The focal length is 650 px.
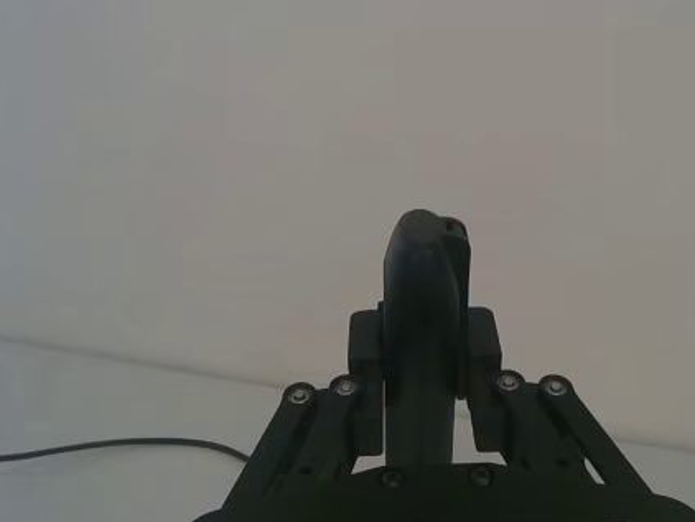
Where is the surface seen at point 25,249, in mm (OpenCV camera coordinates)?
(-324, -13, 677)

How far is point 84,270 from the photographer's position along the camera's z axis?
2.173 feet

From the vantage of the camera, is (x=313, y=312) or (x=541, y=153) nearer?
(x=541, y=153)

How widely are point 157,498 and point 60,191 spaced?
1.050 feet

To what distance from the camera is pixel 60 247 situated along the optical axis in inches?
26.04

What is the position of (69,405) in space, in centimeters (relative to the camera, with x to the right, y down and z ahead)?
(-23.8, 12.4, 58.6)

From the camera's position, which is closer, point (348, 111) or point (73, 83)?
point (348, 111)

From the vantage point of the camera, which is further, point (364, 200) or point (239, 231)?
point (239, 231)

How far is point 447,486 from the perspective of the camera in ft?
0.37

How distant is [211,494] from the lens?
46.4 cm

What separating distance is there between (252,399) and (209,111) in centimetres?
25.5

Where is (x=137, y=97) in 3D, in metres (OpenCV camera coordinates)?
(-0.181, -0.142, 0.566)

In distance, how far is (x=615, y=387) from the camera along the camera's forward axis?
518 mm

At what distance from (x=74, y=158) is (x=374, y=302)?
309mm

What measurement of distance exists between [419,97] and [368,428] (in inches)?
14.62

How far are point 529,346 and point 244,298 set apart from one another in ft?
0.85

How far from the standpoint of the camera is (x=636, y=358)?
50.3cm

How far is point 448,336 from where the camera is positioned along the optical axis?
0.16 m

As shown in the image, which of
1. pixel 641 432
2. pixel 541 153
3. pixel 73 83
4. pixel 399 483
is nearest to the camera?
pixel 399 483

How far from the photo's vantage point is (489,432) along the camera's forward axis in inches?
5.92

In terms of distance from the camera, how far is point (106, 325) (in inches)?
26.80

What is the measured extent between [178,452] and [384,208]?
0.807ft

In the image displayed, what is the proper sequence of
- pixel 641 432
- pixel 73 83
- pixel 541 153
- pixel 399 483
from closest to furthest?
pixel 399 483, pixel 541 153, pixel 641 432, pixel 73 83
